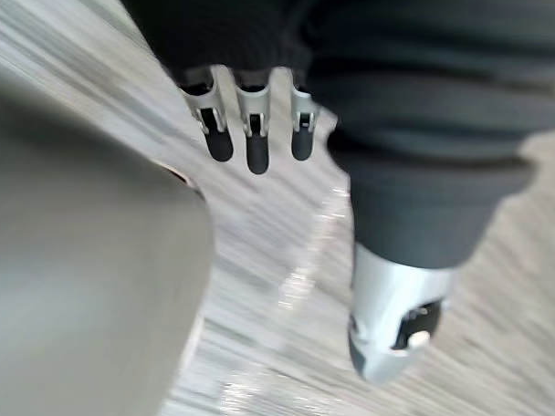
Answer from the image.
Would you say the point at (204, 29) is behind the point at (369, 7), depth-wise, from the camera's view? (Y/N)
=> Y
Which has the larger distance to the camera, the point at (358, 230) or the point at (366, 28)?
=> the point at (358, 230)
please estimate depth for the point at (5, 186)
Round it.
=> 3 inches
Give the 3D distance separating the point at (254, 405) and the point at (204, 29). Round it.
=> 26 inches
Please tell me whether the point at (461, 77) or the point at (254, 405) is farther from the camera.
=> the point at (254, 405)
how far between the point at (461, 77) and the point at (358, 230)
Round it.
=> 2 inches
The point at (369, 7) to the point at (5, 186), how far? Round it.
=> 4 inches
